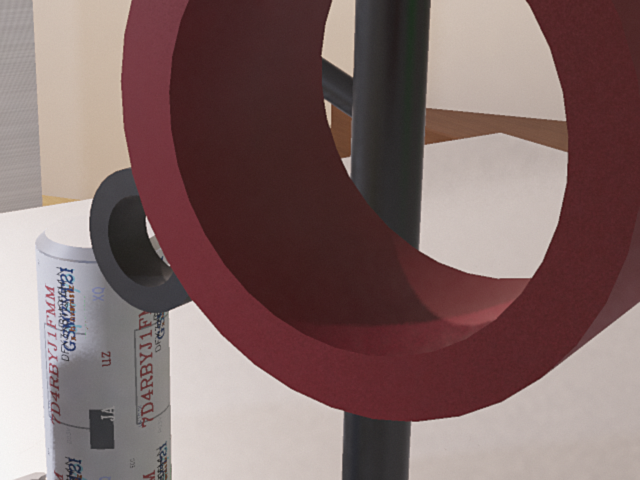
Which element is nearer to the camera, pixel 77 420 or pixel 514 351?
pixel 514 351

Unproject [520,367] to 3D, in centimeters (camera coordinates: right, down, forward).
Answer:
(3.1, 2.0, 20.2)

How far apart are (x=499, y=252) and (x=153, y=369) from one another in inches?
17.66

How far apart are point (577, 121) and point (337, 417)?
1.627 feet

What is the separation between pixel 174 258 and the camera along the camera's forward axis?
0.238 m

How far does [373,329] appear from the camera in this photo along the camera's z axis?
230mm

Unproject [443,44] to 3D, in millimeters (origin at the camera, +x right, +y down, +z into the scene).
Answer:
(297, -470, 3118)

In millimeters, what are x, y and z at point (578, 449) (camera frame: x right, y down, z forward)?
(128, 103, 641)

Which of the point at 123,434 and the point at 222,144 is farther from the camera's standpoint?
the point at 123,434

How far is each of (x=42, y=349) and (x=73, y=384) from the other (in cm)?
2.2

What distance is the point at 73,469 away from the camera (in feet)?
1.744

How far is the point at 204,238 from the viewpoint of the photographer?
0.765ft

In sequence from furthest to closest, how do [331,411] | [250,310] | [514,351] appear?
[331,411] > [250,310] > [514,351]

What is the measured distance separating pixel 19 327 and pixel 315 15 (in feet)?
1.824

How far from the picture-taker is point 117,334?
0.512 metres

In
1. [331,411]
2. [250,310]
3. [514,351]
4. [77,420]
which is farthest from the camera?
[331,411]

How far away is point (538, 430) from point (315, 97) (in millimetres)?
428

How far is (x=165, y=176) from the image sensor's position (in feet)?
0.770

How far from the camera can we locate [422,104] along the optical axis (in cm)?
36.2

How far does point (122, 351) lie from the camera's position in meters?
0.515

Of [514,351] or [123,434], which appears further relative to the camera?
[123,434]

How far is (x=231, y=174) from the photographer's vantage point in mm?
243

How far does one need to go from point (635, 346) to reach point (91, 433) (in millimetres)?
371
